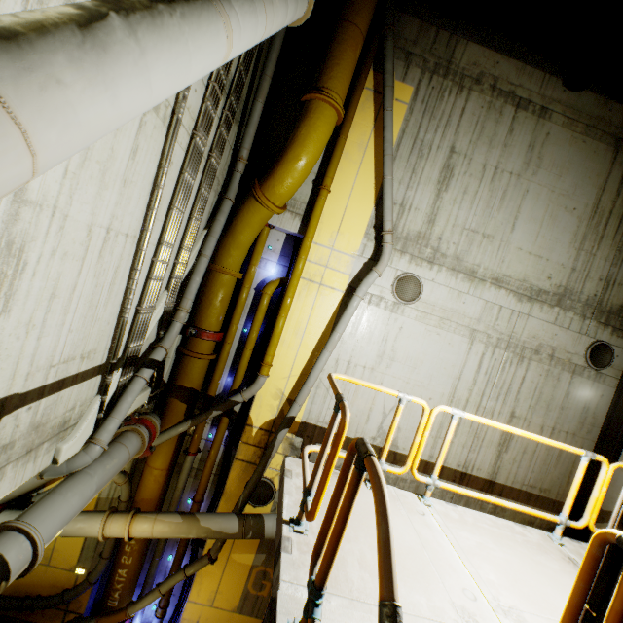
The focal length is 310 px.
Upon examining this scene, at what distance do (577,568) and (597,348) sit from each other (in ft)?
22.1

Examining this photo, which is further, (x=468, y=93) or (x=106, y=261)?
(x=468, y=93)

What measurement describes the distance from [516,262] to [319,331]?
5.53 m

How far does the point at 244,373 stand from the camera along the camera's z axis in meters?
8.10

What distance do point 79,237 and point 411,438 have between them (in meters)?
8.34

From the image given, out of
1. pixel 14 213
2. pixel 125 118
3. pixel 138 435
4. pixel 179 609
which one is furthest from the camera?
pixel 179 609

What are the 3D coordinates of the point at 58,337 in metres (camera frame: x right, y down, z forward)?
(-2.92, 0.30, 3.60)

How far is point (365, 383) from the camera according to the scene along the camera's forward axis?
13.4 ft

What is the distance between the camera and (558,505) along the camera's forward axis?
873 centimetres

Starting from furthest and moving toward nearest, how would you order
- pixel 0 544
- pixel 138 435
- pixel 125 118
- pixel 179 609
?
pixel 179 609
pixel 138 435
pixel 0 544
pixel 125 118

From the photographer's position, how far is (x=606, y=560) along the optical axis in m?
2.31

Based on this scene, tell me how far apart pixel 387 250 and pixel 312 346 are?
3.01m

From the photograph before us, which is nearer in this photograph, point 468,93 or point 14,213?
point 14,213

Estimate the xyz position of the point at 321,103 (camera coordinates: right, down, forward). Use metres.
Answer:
(0.21, -4.22, 6.32)

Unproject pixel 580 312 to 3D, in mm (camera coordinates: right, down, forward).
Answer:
(7304, 40, 8453)

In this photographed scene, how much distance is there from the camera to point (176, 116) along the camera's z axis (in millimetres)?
4320

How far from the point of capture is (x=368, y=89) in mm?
7781

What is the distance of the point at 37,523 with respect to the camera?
361cm

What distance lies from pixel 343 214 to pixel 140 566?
10.5 metres

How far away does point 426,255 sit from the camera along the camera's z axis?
26.6 feet

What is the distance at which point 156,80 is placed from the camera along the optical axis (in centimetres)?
177

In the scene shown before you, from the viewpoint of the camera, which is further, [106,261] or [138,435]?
[138,435]

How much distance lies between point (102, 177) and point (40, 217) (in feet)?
2.91
